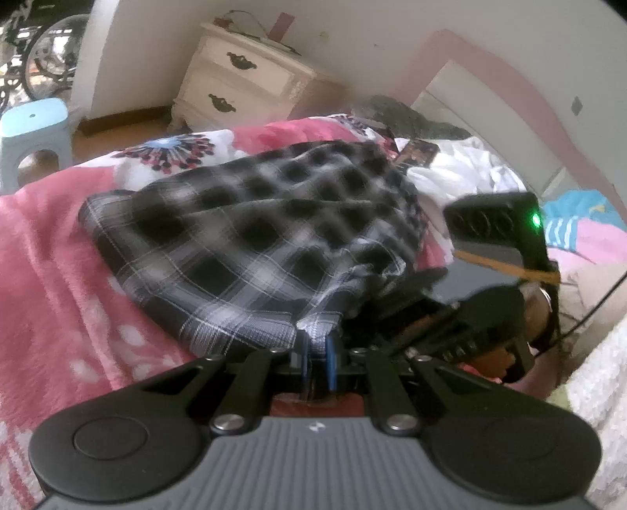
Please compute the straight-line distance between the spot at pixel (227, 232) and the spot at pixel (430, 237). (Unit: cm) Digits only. 38.5
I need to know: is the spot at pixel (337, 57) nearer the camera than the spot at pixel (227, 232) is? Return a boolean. False
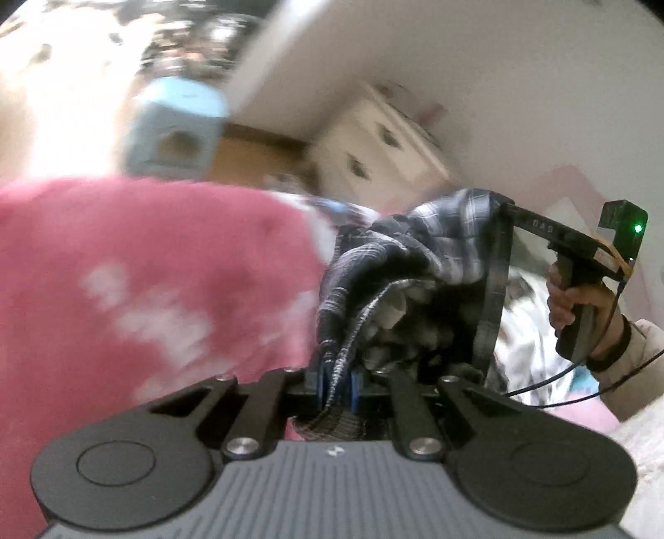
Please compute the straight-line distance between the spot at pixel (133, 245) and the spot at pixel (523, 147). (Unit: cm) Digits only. 164.0
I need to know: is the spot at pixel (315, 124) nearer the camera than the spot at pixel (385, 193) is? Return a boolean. False
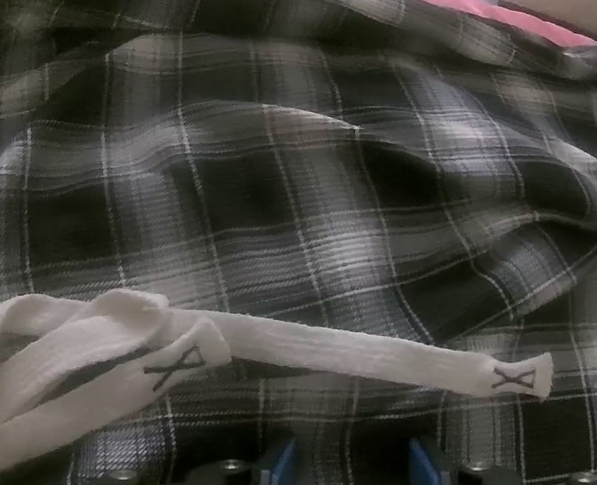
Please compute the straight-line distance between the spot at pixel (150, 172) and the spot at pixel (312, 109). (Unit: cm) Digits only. 6.6
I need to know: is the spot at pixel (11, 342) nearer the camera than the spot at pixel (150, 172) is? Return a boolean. True
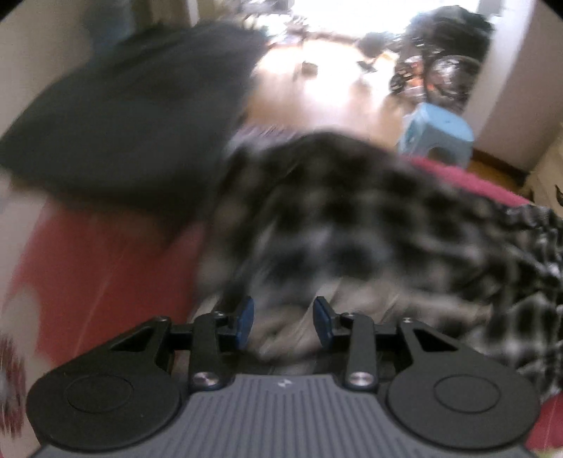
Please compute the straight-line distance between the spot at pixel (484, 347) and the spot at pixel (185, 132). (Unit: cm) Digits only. 32.9
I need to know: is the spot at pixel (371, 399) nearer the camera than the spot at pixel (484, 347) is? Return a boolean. True
